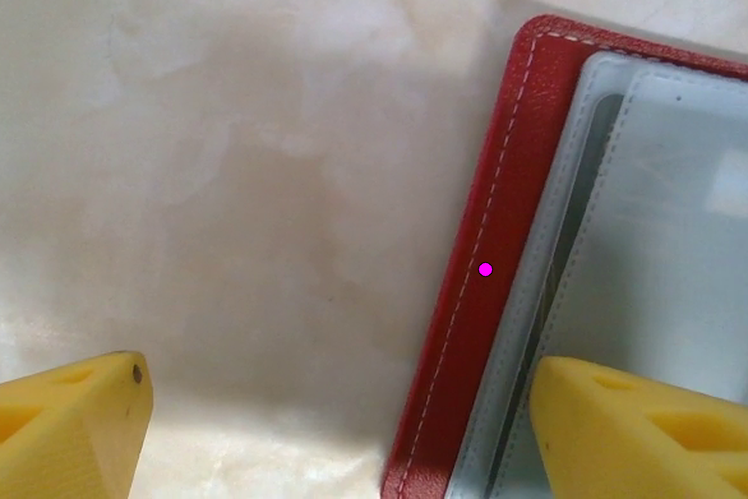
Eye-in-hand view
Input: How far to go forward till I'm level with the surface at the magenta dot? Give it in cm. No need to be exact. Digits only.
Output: 1
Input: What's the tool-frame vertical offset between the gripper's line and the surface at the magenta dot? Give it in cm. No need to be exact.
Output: up 2
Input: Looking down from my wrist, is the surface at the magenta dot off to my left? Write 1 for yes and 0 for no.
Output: 0
